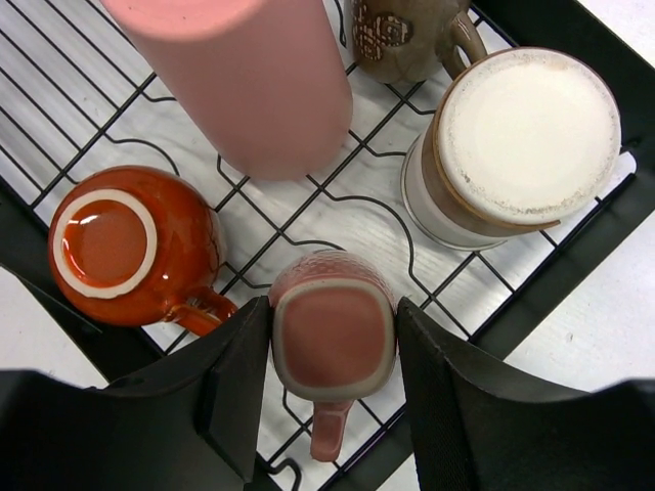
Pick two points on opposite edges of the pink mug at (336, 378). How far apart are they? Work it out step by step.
Physical size ≈ 8.6 cm
Endpoints: (329, 251), (340, 449)
Size in the image = √((340 − 329)² + (449 − 251)²) = 198 px
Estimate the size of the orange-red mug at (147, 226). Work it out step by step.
Physical size ≈ 7.6 cm
Endpoints: (136, 325), (155, 168)
Size in the image = √((155 − 136)² + (325 − 168)²) = 158 px
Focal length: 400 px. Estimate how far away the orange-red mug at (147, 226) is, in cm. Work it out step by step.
Depth = focal length × physical size / size in the image = 400 × 7.6 / 158 = 19.2 cm
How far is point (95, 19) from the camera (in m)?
0.252
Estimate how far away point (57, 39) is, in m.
0.254
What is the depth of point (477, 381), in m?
0.072
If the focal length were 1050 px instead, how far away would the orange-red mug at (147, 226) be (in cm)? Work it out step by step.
Depth = focal length × physical size / size in the image = 1050 × 7.6 / 158 = 50.5 cm
